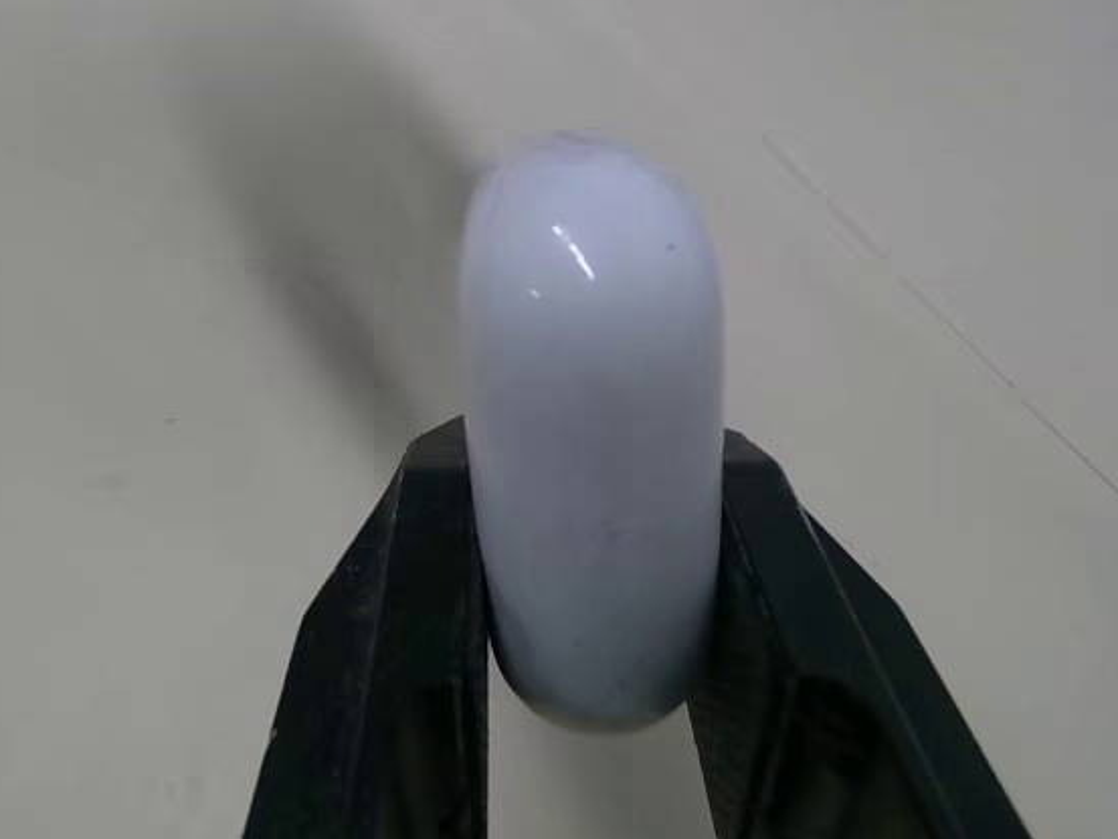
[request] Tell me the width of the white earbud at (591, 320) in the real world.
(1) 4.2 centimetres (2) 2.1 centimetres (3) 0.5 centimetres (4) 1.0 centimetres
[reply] 2
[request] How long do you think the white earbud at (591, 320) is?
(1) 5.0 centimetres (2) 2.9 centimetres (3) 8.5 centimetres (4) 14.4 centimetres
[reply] 1
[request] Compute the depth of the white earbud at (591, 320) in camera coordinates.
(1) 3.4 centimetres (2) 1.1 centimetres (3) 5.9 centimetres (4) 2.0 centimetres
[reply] 3
